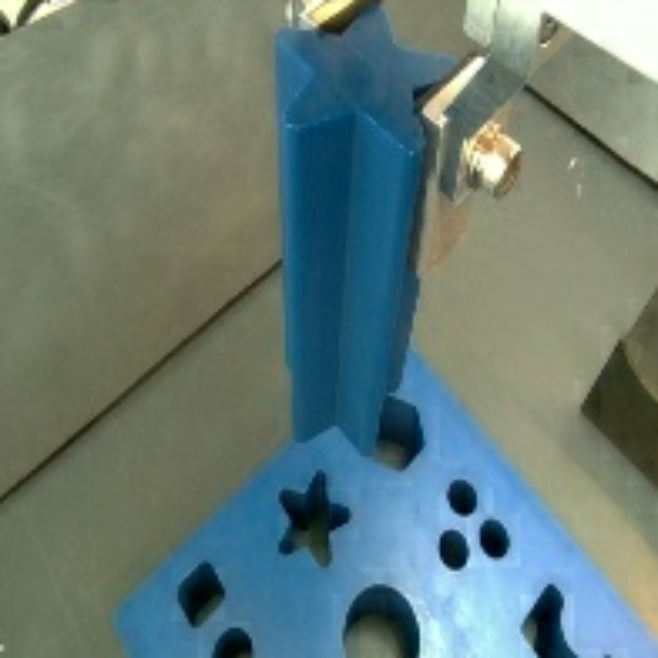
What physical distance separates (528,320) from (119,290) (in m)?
0.343

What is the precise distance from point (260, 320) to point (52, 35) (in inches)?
8.81

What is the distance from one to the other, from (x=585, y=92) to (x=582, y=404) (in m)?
0.332

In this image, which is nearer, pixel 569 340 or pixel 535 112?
pixel 569 340

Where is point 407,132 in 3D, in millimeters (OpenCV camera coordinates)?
(17, -32, 112)

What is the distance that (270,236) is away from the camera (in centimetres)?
47.9

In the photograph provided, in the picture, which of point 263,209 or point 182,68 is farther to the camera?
point 263,209

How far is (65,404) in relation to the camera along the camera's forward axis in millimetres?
402

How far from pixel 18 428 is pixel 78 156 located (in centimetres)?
15.4

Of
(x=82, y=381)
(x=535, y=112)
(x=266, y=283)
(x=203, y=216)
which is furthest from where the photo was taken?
(x=535, y=112)

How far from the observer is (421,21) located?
0.564 m

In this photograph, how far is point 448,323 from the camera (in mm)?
455

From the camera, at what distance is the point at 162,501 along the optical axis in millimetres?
386

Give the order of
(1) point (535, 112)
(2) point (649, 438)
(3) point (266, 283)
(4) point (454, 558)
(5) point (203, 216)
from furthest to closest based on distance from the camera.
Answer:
(1) point (535, 112) > (3) point (266, 283) > (5) point (203, 216) > (2) point (649, 438) > (4) point (454, 558)

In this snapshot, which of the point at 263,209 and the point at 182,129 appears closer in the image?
the point at 182,129

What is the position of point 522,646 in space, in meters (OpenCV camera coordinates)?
(0.109, 0.134, 0.296)

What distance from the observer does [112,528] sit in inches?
14.88

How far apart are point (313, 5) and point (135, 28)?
331 mm

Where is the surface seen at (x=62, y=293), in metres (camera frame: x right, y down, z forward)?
(-0.198, -0.020, 0.395)

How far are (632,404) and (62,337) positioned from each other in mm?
422

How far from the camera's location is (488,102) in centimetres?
10.6

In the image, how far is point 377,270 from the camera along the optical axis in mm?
131

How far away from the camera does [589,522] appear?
14.84 inches
